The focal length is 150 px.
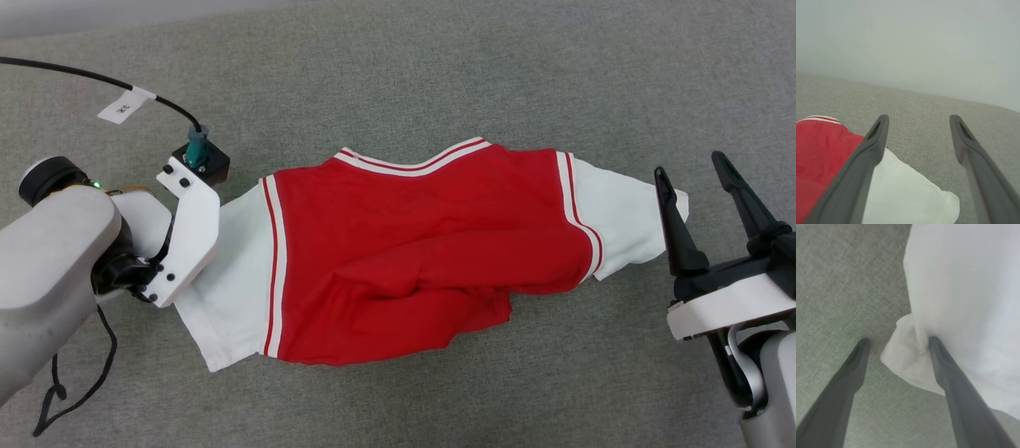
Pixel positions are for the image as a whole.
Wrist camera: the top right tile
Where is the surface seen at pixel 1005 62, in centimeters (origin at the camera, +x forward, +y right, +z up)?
(46.0, 30.8, 15.7)

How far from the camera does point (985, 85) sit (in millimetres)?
512

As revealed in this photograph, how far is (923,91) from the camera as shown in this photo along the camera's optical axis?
55.9 centimetres

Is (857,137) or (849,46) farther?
(849,46)

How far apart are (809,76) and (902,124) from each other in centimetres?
30.5

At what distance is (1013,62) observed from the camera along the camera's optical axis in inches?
17.94

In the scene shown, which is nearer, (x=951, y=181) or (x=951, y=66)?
(x=951, y=181)

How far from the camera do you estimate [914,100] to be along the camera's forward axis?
356mm

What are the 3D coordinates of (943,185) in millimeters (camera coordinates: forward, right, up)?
(195, 46, -95)

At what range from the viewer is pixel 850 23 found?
46.6 cm

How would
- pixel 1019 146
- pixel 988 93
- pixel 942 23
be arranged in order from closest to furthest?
pixel 1019 146 → pixel 942 23 → pixel 988 93

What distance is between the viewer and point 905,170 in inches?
8.04

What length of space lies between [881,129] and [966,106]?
1.032ft

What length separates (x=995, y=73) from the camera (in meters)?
0.484

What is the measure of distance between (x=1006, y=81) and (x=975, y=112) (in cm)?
25.6

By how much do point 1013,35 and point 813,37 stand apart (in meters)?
0.624

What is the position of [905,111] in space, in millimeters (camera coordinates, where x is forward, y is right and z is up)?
(307, -5, 1)

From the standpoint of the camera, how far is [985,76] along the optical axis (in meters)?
0.494

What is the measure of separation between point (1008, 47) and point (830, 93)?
0.502m

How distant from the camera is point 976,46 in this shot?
0.447 metres

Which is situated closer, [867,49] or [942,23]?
[942,23]

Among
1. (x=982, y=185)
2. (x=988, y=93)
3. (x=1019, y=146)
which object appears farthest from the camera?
(x=988, y=93)

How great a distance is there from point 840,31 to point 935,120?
42.2 centimetres
